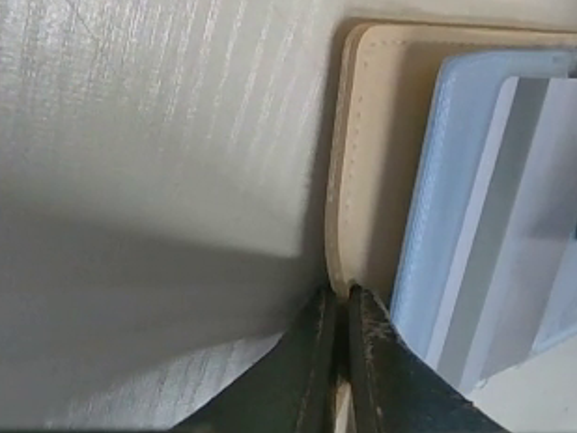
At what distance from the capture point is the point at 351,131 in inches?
5.09

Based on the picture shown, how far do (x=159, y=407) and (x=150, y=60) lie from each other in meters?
0.06

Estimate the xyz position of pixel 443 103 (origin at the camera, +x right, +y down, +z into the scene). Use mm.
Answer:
(29, -21, 136)

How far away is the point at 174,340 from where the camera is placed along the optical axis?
0.409ft

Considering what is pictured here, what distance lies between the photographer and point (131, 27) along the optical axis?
98 millimetres

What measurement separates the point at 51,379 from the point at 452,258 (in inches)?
3.44

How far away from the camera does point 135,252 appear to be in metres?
0.11

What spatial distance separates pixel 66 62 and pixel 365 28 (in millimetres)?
51

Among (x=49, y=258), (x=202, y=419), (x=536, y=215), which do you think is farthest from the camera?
(x=536, y=215)

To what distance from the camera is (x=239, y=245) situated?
126 millimetres

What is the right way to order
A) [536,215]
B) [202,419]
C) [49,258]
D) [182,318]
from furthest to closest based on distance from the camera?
[536,215] → [182,318] → [49,258] → [202,419]

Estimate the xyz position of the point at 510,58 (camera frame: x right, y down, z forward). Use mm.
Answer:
(45, -32, 146)

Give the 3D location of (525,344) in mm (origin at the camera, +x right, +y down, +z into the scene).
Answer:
(69, 37, 208)

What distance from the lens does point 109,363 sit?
4.62 inches

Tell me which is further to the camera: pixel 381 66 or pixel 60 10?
pixel 381 66

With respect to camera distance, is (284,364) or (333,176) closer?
(284,364)

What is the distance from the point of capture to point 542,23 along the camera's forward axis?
0.16m

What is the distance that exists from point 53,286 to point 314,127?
50mm

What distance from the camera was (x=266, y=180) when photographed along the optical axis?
0.12 meters

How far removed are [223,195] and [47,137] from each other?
0.103 ft

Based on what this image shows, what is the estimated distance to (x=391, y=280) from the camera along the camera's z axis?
15.5 cm

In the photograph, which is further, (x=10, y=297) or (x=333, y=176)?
(x=333, y=176)
